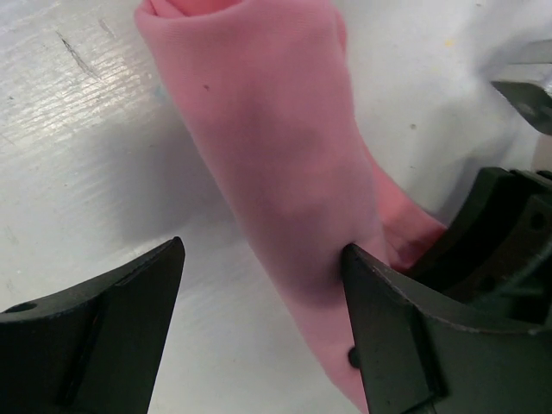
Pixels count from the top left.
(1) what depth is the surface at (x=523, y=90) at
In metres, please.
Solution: 0.147 m from the camera.
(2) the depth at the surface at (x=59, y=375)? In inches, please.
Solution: Around 2.6 in.
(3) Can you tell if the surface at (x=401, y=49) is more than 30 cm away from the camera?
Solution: Nope.
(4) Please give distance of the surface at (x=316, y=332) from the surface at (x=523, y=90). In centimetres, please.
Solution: About 14.6 cm.
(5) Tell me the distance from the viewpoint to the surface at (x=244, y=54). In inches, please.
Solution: That's 4.6 in.
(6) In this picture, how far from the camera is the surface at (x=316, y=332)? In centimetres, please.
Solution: Estimated at 17.0 cm.
